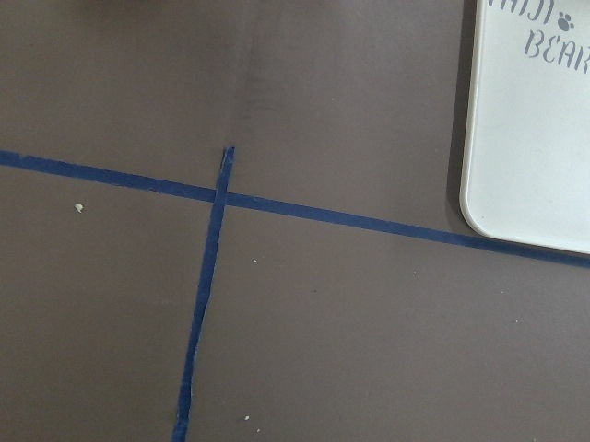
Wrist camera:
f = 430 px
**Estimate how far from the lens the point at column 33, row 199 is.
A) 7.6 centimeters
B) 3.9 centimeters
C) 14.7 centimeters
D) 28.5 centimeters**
D)

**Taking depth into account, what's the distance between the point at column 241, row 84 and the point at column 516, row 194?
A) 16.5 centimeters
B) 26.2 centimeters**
B)

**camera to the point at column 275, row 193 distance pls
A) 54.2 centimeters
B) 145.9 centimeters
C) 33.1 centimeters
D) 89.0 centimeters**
C)

